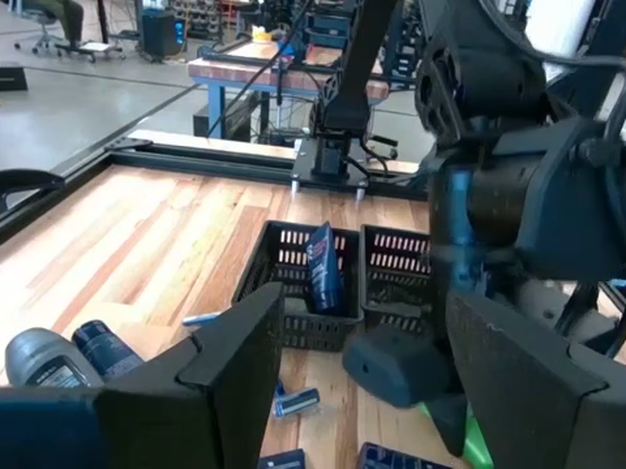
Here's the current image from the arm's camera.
Operator: Find the distance between the black basket @ (314, 331) and the camera.
[A] 21.6 centimeters
[B] 36.4 centimeters
Robot: [B] 36.4 centimeters
Operator: Gripper needs to face the black basket @ (314, 331). What's the shift across and up/down?
[A] 2.4 centimeters to the right / 14.5 centimeters down
[B] 2.4 centimeters to the left / 14.5 centimeters up
[C] 2.4 centimeters to the right / 14.5 centimeters up
[D] 2.4 centimeters to the left / 14.5 centimeters down
Robot: [D] 2.4 centimeters to the left / 14.5 centimeters down
Operator: Find the left/right offset of the bluish packet @ (322, 261) relative to the tips of the gripper.
Robot: 1.9 centimeters to the left
Operator: Approach-axis distance from fingertips to the bluish packet @ (322, 261), please.
[A] 87.2 centimeters
[B] 30.5 centimeters
[C] 43.3 centimeters
[D] 61.5 centimeters
Robot: [B] 30.5 centimeters
